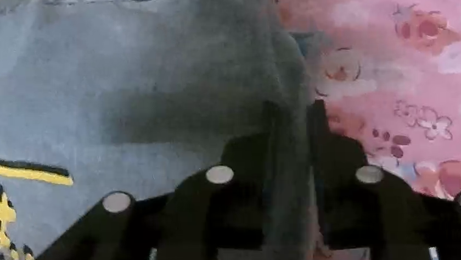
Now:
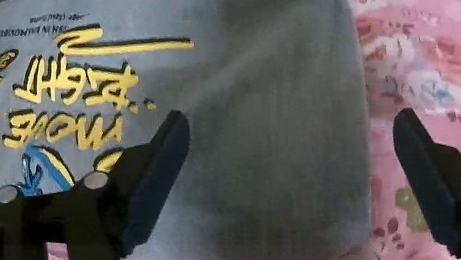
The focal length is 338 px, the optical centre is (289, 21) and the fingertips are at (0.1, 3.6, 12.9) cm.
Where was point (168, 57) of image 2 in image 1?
[43, 194]
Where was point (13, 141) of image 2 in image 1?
out of view
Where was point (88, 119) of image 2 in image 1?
out of view
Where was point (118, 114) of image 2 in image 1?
[1, 256]
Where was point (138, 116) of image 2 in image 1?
out of view
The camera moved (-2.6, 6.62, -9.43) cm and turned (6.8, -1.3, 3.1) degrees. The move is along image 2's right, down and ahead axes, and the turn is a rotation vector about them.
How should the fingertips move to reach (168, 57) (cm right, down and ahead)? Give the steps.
In image 1: (43, 194)
Lens distortion: too large to triangulate
Estimated depth ≈ 18.6 cm
Right of the camera ≈ -7.0 cm
Down from the camera ≈ 2.1 cm
Offset = (right, down, depth) - fingertips = (-7.0, 2.1, 18.6) - (0.1, 3.6, 12.9) = (-7.1, -1.5, 5.7) cm
Is that point where the fingertips would close? no
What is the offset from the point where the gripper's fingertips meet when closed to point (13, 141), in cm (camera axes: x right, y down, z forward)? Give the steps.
In image 1: out of view, so can't triangulate
Estimated depth ≈ 14.0 cm
Right of the camera ≈ -16.2 cm
Down from the camera ≈ 7.0 cm
Offset = (right, down, depth) - fingertips = (-16.2, 7.0, 14.0) - (0.1, 3.6, 12.9) = (-16.3, 3.4, 1.1) cm
Is that point where the fingertips would close? no
